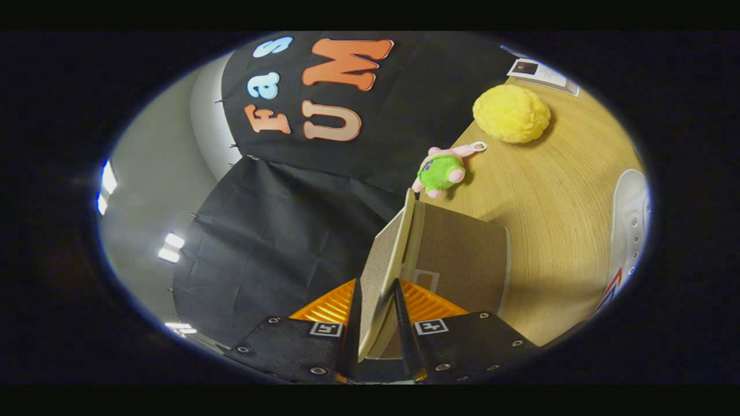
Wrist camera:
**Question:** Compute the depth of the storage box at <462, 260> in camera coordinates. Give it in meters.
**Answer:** 0.158

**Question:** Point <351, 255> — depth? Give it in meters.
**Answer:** 0.826

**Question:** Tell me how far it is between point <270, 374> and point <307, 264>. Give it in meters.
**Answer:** 0.750

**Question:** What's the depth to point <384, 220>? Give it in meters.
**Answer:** 0.884

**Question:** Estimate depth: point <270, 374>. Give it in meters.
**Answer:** 0.047

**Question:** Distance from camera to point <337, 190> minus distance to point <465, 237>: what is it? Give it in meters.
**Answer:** 0.694

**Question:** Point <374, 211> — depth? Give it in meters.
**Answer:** 0.879

